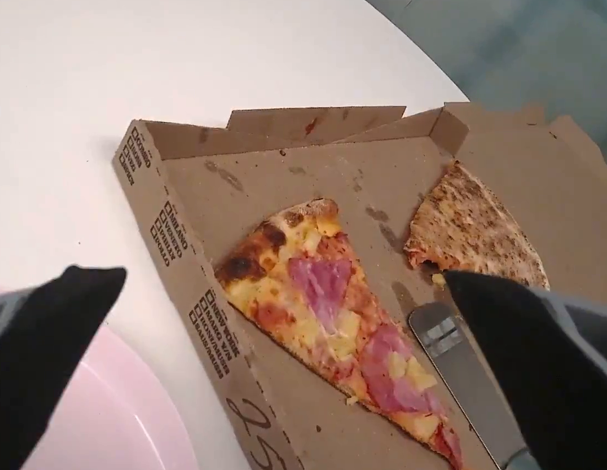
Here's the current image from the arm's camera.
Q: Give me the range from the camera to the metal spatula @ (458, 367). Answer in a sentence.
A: From the lens, the metal spatula @ (458, 367) is about 16.7 in away.
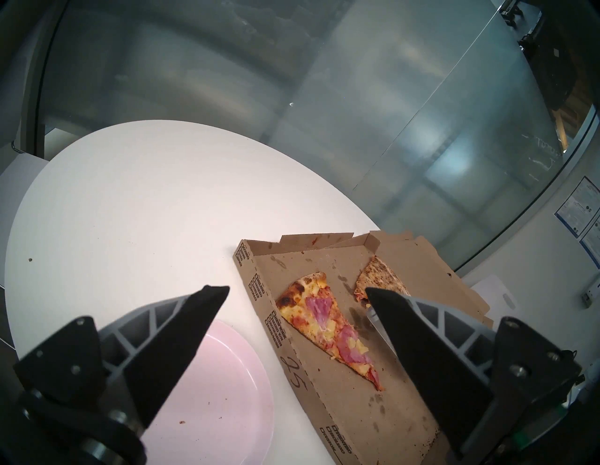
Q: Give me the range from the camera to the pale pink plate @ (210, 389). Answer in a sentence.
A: From the lens, the pale pink plate @ (210, 389) is about 8.3 in away.
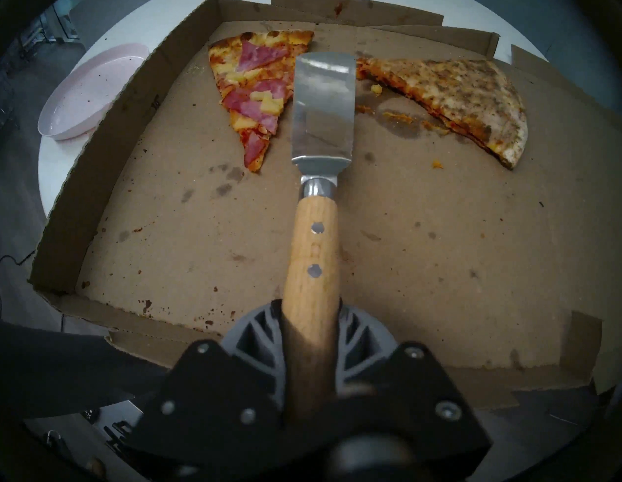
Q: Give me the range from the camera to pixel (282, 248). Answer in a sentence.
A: From the lens, pixel (282, 248) is about 7.2 in away.
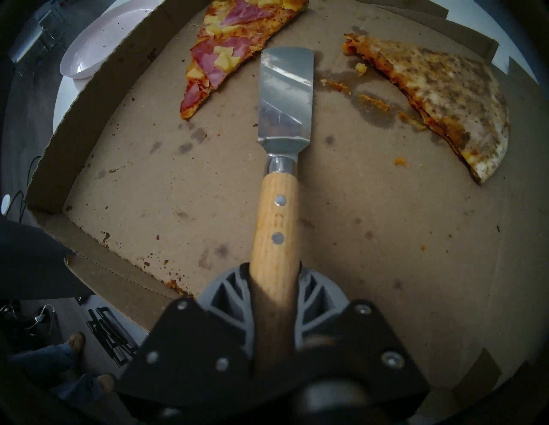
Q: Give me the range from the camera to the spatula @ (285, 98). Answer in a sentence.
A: From the lens, the spatula @ (285, 98) is about 6.3 in away.
